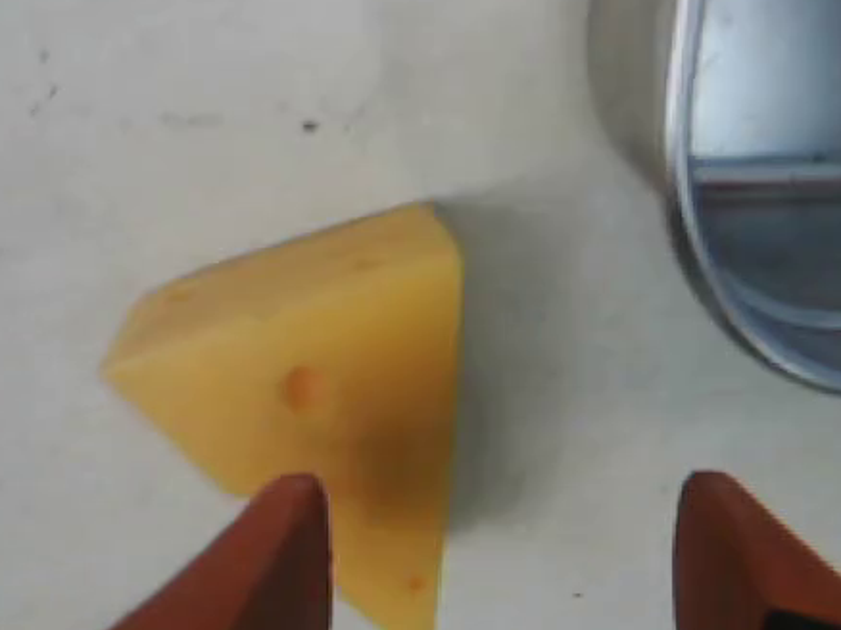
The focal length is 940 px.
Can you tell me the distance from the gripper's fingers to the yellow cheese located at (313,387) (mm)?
35 mm
